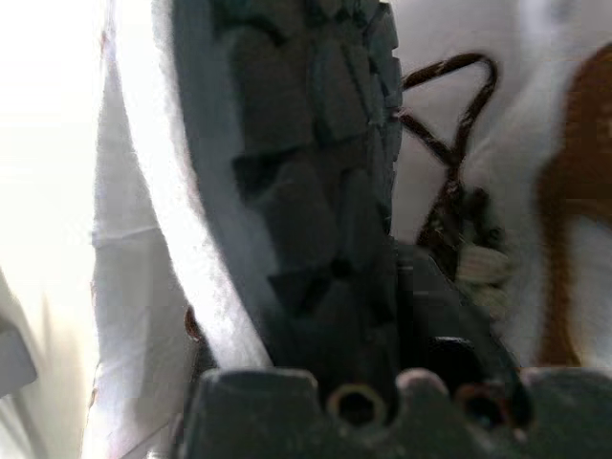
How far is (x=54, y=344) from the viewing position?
0.807 feet

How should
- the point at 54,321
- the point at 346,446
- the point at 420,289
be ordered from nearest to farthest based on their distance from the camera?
the point at 346,446
the point at 420,289
the point at 54,321

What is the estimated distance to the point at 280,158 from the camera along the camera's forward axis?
6.0cm

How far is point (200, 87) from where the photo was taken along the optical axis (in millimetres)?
59

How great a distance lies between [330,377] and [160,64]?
0.059 m

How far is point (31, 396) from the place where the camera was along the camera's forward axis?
26.5cm

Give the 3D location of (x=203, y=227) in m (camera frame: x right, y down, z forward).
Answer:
(-0.017, 0.000, 0.065)

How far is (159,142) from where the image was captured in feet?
0.212

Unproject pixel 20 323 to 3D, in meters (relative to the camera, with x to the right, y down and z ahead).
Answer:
(-0.196, 0.066, 0.260)

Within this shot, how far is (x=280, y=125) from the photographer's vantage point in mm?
59

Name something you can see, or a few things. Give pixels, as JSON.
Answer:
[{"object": "black lugged sole", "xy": [316, 172]}]

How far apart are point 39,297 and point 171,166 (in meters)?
0.242

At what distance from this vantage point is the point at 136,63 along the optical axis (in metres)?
0.063

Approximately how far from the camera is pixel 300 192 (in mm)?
60

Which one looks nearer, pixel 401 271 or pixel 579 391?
pixel 579 391

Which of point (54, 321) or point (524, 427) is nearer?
point (524, 427)

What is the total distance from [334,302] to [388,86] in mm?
59
